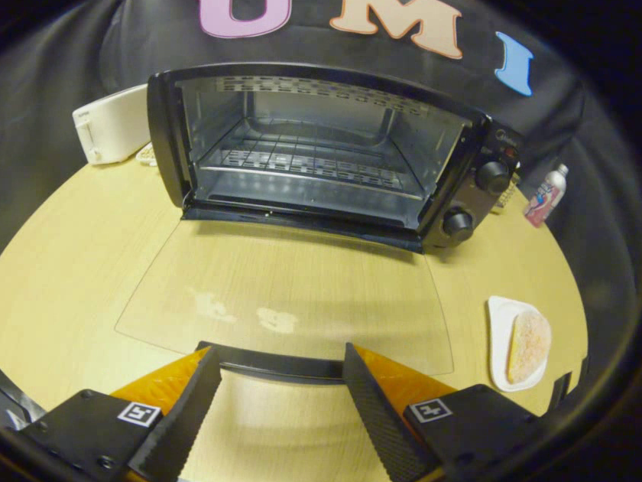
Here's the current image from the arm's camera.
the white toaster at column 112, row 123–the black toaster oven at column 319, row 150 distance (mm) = 378
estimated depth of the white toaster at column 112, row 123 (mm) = 277
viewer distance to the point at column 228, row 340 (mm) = 178
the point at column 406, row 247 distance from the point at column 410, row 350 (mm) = 122
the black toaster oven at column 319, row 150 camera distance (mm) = 372
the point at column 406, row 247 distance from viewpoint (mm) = 262
